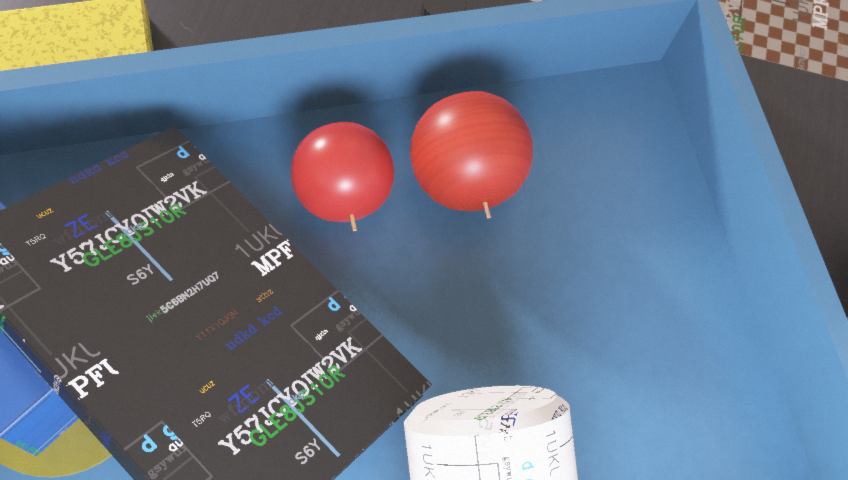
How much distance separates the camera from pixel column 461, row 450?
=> Around 417 millimetres.
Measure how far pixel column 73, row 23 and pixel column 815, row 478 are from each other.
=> Somewhere around 556 millimetres.
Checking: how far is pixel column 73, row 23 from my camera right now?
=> Somewhere near 599 millimetres.
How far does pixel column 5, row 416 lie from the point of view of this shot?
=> Maybe 457 millimetres.
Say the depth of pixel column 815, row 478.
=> Somewhere near 552 millimetres.
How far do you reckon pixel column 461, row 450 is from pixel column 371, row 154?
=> About 200 millimetres, straight-line.
